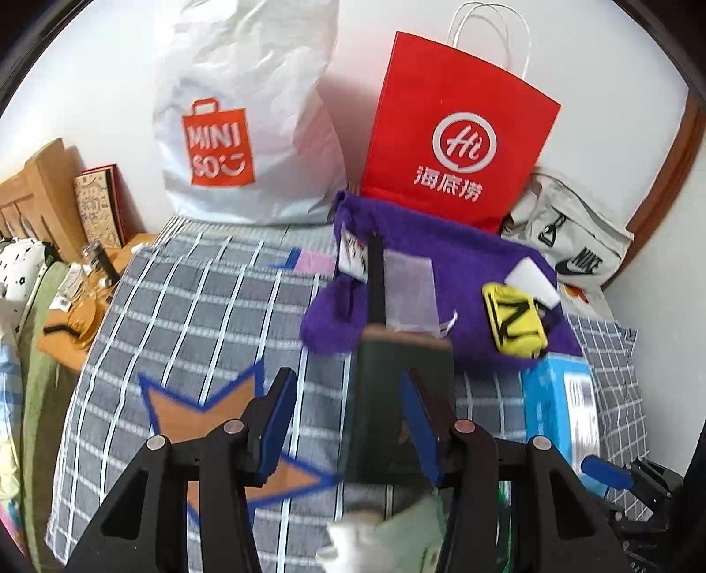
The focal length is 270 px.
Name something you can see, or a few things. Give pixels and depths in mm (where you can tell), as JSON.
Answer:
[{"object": "red paper bag", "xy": [455, 132], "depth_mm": 262}, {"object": "white sponge block", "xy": [530, 280], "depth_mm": 317}, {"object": "pale translucent sachet", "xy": [408, 287], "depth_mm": 301}, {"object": "purple towel", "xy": [477, 265], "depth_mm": 366}, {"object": "dark green booklet", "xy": [397, 397]}, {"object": "white Miniso bag", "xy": [247, 128], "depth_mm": 198}]

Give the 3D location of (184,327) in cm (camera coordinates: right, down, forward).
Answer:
(-16.7, 2.2, 23.9)

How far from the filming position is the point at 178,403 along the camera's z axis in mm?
195

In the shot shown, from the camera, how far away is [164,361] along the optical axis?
0.21 m

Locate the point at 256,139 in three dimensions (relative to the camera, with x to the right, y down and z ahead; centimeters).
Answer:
(-8.7, -15.6, 21.0)

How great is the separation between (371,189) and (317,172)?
99 mm

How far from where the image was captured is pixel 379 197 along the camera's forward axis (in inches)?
14.15

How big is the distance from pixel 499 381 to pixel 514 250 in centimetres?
22.4

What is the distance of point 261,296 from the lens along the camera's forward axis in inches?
10.89

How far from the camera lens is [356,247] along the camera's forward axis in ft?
0.99

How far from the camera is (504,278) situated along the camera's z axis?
363 millimetres

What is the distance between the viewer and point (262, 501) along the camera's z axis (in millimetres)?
166

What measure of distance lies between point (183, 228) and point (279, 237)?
14.0 centimetres

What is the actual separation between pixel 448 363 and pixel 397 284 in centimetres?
12.2

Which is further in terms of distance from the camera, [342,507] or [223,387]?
[223,387]

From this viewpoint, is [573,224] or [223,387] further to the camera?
[573,224]

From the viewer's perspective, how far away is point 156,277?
256mm

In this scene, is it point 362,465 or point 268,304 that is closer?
point 362,465
